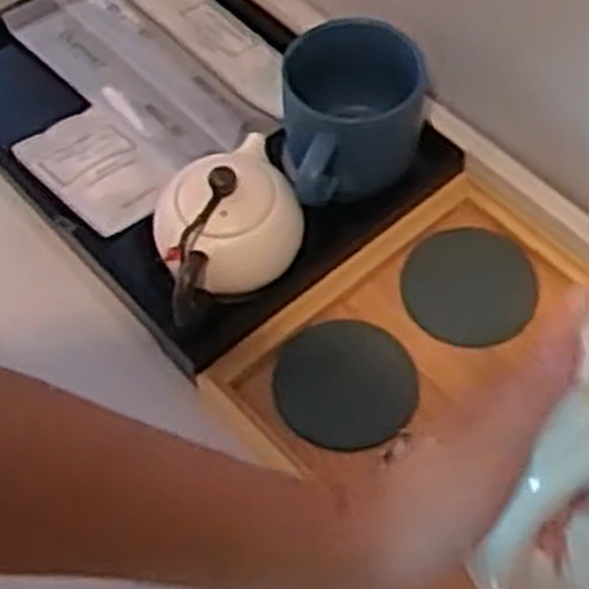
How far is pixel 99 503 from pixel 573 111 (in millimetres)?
389

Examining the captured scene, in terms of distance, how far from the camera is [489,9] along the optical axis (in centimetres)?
63.0

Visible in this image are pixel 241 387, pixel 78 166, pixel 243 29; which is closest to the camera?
pixel 241 387

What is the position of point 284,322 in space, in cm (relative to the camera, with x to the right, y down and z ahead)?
(-0.6, 1.6, 63.1)

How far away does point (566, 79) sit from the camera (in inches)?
24.63

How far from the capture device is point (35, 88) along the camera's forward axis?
0.762 m

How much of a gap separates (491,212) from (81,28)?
1.054ft

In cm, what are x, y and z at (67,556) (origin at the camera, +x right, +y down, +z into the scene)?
(-8.2, 9.5, 39.8)

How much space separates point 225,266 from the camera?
0.601m

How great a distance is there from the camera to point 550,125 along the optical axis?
0.649 meters

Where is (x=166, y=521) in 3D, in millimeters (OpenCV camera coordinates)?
(-45, 80, 384)

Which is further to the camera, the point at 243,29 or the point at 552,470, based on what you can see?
the point at 243,29

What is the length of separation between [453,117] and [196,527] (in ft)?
1.246

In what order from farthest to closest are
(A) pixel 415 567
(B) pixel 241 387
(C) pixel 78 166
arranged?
1. (C) pixel 78 166
2. (B) pixel 241 387
3. (A) pixel 415 567

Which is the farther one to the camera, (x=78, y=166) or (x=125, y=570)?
(x=78, y=166)

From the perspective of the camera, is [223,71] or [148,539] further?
[223,71]

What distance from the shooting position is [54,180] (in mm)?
689

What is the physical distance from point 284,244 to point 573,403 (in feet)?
0.852

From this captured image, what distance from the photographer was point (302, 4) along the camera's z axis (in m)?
0.780

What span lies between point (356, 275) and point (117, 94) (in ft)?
0.704

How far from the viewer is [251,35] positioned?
770 mm

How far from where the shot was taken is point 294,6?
0.780 metres

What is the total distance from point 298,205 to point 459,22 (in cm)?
15.3
